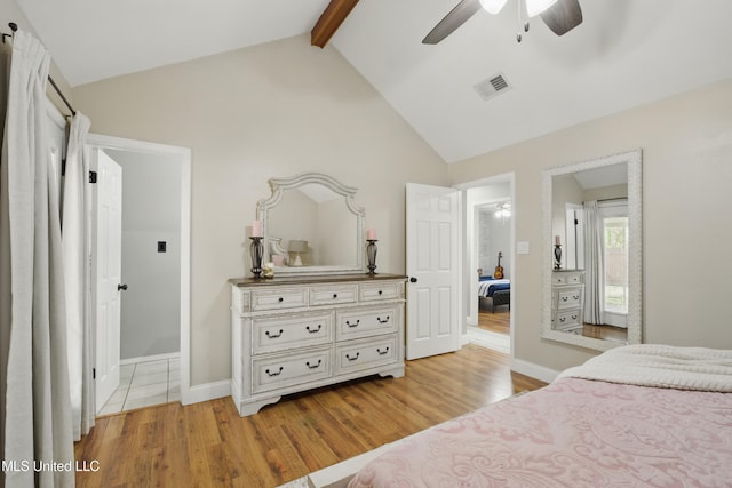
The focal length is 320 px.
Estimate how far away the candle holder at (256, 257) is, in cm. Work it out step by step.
Opposite edges: (256, 236), (256, 278)
True size ≈ 35.9 cm
Size in the image = 278 - 236 = 42 px
Depth = focal length × true size / size in the image = 320 × 35.9 / 42 = 273.5 cm
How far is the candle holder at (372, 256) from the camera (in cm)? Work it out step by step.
Opposite edges: (371, 239), (371, 274)
True size ≈ 37.4 cm
Size in the image = 274 - 239 = 35 px
Depth = focal length × true size / size in the image = 320 × 37.4 / 35 = 341.9 cm
